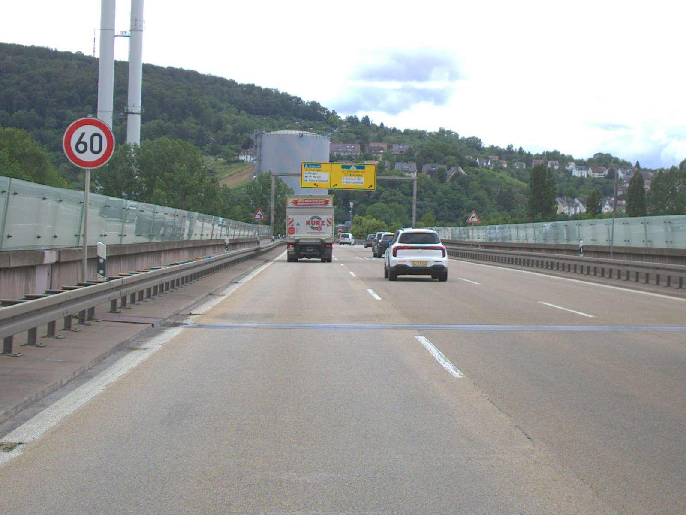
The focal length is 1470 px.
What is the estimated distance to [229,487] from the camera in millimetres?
8887

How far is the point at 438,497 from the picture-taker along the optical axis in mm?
8653

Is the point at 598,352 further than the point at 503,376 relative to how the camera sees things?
Yes

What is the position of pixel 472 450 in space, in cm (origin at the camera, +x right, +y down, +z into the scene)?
(92, 137, 1048)

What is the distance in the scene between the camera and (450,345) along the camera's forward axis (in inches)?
786

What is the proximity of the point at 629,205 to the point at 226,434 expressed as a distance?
1553 inches

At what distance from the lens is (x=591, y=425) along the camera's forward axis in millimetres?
12013

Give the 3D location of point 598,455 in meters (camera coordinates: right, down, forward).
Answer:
(1.80, 1.38, 10.39)

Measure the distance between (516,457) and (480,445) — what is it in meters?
0.56

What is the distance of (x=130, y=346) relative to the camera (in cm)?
1853

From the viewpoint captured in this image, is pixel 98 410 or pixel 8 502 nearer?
pixel 8 502

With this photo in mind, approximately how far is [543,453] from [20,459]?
366cm

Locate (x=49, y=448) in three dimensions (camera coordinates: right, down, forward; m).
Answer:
(-2.08, 1.35, 10.38)

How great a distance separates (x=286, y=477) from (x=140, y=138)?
41.6ft

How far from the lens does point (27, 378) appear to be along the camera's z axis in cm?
1421

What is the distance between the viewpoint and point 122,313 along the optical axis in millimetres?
24474

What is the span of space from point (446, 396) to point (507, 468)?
4.22 metres

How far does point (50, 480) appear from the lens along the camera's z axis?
901 centimetres

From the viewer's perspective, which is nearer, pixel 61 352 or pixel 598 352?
pixel 61 352

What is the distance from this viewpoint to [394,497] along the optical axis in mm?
8667

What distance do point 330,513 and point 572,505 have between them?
1440 millimetres

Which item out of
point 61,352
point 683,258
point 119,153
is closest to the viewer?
point 61,352

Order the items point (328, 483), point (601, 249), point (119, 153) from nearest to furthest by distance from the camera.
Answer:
point (328, 483) → point (119, 153) → point (601, 249)
